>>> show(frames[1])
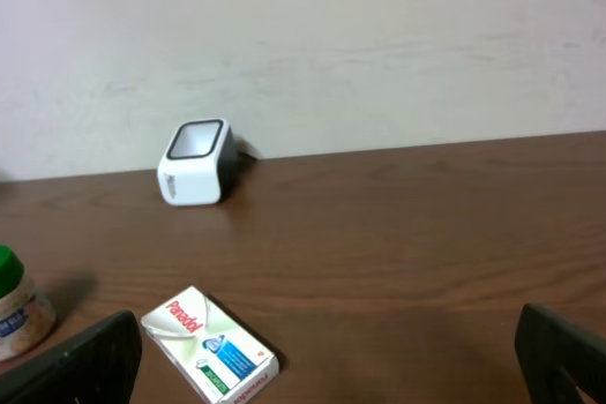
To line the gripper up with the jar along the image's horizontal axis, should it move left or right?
Left.
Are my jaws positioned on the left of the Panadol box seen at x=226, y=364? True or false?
False.
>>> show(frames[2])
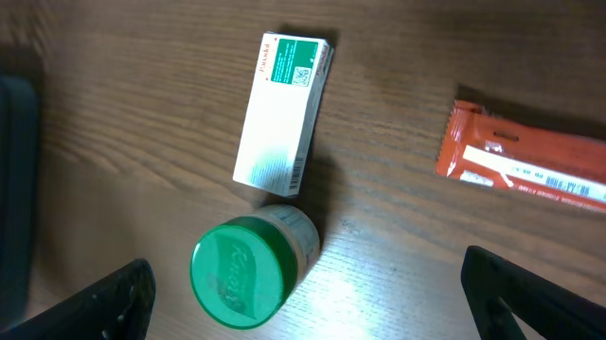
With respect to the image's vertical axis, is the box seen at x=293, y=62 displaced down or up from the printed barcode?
Up.
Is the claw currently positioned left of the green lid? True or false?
False.
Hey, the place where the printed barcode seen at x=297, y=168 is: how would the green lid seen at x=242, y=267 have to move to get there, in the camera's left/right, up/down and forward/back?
3.2 cm right, 5.9 cm up, 5.4 cm forward.
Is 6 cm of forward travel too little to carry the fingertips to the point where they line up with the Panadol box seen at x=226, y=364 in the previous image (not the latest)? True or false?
True.
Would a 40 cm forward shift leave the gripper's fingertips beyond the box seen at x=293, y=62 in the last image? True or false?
True.
